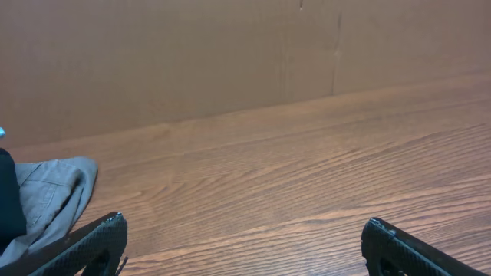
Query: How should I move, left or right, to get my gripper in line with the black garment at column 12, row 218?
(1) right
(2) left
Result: 2
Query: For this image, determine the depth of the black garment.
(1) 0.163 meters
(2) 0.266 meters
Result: 2
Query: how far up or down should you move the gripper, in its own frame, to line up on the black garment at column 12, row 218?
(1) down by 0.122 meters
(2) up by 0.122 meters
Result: 1
